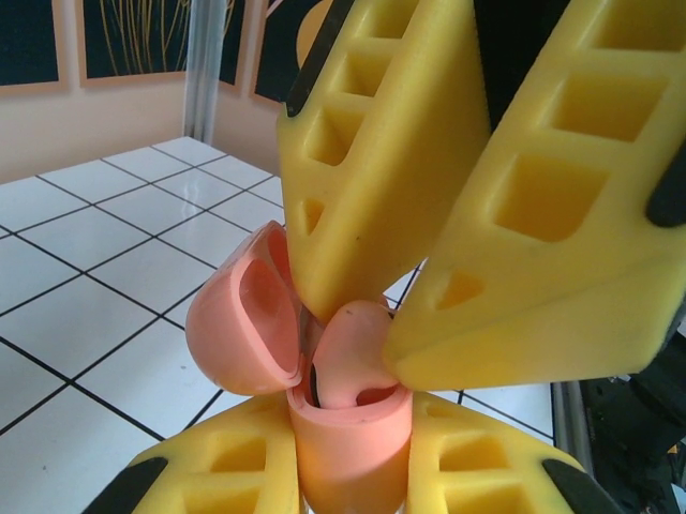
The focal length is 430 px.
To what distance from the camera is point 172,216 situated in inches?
22.26

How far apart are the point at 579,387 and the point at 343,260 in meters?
0.532

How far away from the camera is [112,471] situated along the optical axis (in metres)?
0.290

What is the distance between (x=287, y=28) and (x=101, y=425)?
65.2 centimetres

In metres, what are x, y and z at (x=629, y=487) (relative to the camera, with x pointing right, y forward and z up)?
(0.268, 0.390, -0.212)

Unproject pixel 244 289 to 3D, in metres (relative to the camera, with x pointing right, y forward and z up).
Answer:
(-0.016, 0.072, -0.005)

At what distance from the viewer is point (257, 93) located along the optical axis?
2.544 ft

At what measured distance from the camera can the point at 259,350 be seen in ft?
0.215

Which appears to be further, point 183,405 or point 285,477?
point 183,405

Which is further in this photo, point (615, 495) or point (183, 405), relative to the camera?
point (615, 495)

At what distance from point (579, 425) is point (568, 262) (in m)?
0.485

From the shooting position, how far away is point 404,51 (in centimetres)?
6.8

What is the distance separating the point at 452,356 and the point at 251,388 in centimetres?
3.3

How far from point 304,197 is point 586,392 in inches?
20.88

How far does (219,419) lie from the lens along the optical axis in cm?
7.2

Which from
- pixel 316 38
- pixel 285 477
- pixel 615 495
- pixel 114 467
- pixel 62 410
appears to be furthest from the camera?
pixel 615 495

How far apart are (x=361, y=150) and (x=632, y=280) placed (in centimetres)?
4.1

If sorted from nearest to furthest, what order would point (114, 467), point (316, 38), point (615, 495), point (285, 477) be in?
point (285, 477) < point (316, 38) < point (114, 467) < point (615, 495)

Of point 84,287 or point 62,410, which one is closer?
point 62,410

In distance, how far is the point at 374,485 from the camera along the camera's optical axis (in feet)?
0.218

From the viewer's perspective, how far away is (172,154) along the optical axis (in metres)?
0.718

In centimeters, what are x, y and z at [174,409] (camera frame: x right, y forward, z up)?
(-13.5, 34.0, -12.1)

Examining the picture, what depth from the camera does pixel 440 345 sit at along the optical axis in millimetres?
53
